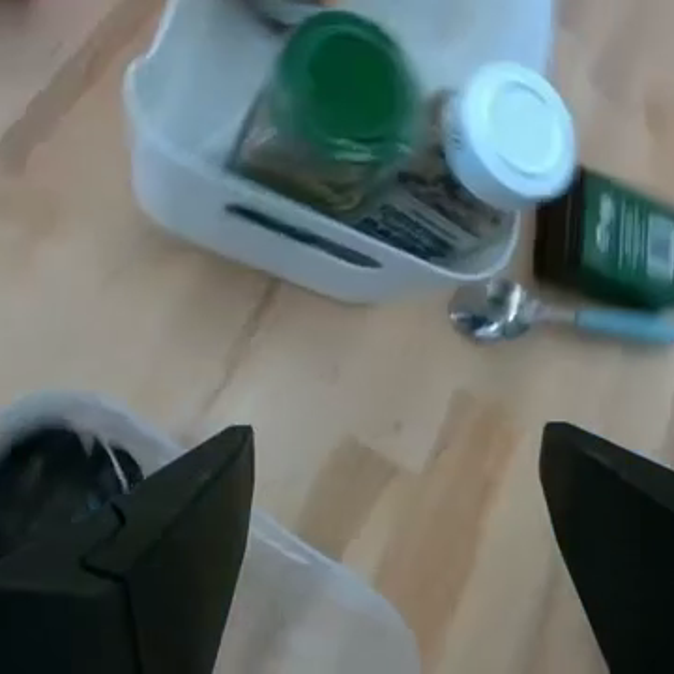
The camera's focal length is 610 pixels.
Question: If the image were flipped top to bottom before planning, on which side, right or left, would the teal handle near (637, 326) appear? Format: JSON
Answer: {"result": "right"}

Question: If the gripper moved a little to the left in this view, would it get closer to the teal handle? Format: JSON
Answer: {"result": "no"}

